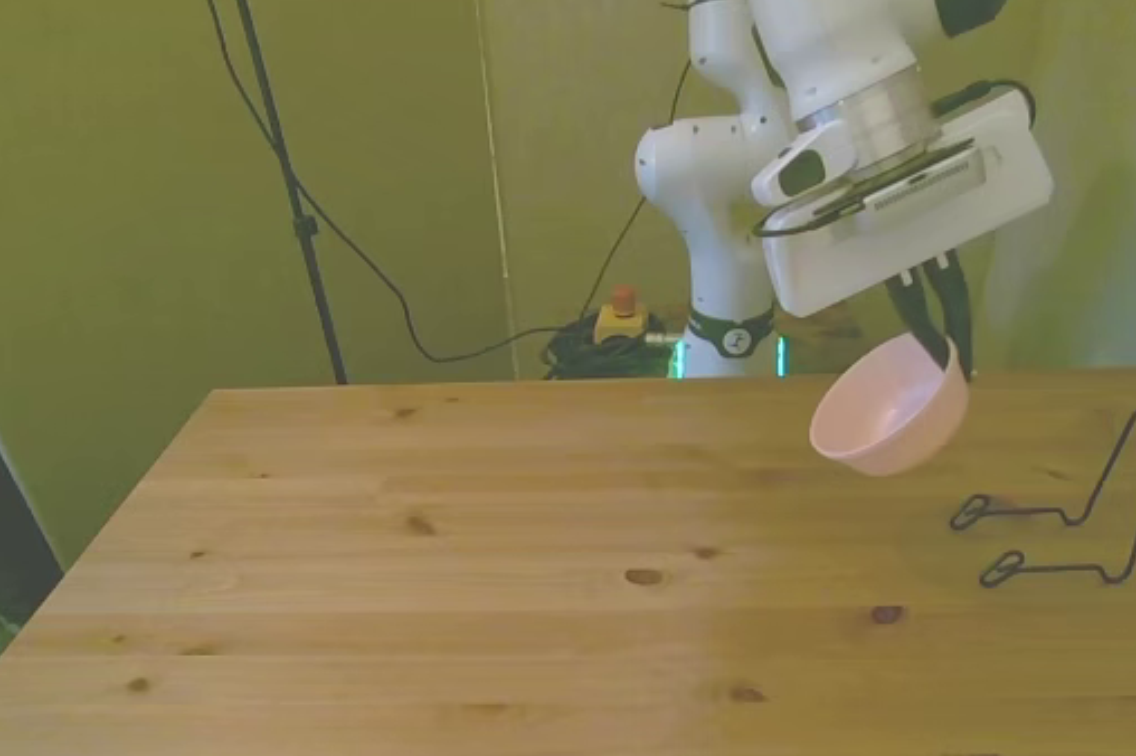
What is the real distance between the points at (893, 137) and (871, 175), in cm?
2.9
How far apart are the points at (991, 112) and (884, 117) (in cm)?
8.2
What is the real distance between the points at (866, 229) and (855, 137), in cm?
6.6
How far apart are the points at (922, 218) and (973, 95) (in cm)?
8.6
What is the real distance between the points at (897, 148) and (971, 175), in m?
0.066
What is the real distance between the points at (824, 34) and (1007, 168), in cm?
15.8
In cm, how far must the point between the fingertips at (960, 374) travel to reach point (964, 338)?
3.1
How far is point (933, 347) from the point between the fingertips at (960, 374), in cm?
3.6
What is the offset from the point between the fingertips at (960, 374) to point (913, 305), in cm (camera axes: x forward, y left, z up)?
-2.5, 4.4, 4.8
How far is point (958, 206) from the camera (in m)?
0.605
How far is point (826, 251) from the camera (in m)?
0.616
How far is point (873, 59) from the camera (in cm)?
55.9
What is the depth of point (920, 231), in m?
0.610
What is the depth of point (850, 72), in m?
0.561
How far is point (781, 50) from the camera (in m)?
0.574
